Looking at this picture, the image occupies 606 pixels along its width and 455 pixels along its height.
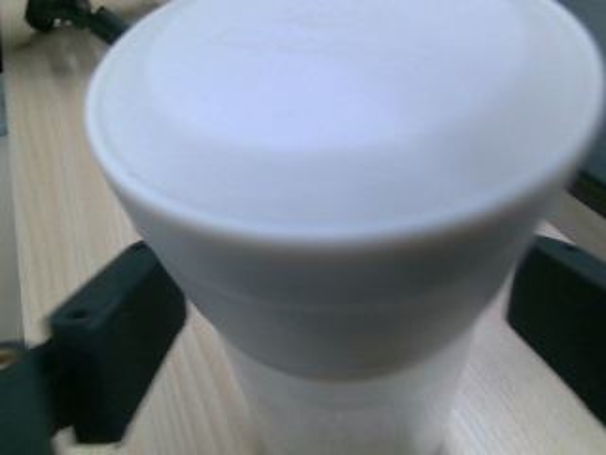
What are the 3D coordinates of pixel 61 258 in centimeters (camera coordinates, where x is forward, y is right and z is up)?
(19.5, -11.3, -1.5)

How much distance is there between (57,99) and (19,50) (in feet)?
0.32

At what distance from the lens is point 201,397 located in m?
0.15

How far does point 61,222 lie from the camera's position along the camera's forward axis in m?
0.21

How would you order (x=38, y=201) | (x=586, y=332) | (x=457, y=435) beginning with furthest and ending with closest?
(x=38, y=201) > (x=457, y=435) > (x=586, y=332)

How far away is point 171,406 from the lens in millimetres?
150

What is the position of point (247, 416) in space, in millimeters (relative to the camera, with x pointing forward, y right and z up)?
(146, -20, -67)

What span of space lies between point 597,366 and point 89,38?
397mm

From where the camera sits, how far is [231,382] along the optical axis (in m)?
0.15

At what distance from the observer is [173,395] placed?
0.15 m

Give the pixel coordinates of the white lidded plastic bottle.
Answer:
(345,217)

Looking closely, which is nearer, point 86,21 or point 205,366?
point 205,366

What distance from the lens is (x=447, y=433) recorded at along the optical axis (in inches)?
5.48

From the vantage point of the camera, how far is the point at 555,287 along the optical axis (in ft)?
0.24

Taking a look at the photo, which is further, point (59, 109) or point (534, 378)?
point (59, 109)

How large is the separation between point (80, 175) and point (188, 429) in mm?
158

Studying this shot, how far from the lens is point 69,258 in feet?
0.64
